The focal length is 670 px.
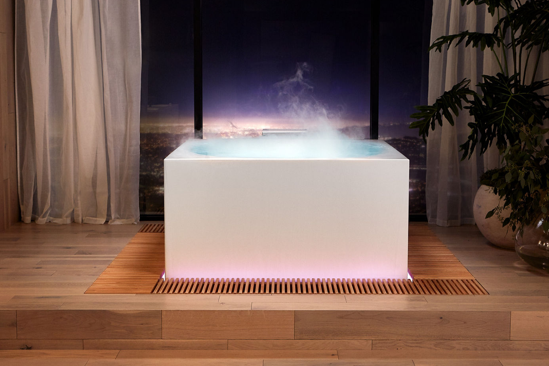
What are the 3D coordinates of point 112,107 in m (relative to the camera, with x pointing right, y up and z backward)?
(-0.96, 0.45, -4.03)

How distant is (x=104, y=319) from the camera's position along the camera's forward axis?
8.44 ft

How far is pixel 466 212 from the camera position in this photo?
13.5 feet

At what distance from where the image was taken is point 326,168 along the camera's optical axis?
286 centimetres

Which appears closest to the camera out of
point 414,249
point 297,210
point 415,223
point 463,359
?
point 463,359

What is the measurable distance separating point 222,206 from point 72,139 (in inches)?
60.0

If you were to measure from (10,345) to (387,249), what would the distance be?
1.57m

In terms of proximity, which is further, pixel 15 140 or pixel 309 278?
pixel 15 140

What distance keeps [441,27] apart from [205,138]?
1.54 metres

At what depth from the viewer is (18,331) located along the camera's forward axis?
257cm

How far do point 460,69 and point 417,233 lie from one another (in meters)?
1.01

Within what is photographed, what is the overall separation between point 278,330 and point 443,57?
7.13 feet

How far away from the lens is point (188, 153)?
3074 millimetres

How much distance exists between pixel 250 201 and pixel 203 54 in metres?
1.79

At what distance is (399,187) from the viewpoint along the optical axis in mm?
2875

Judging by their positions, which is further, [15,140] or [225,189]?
[15,140]

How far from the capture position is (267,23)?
466 cm

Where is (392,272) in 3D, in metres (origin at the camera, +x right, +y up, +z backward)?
(0.52, -0.40, -2.95)

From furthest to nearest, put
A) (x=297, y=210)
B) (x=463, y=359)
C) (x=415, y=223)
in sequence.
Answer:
(x=415, y=223) > (x=297, y=210) > (x=463, y=359)

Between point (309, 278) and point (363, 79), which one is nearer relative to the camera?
point (309, 278)

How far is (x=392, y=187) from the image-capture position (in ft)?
9.43

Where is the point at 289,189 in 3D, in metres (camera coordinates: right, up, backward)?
(0.07, -0.03, -2.88)

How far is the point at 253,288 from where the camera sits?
2842mm
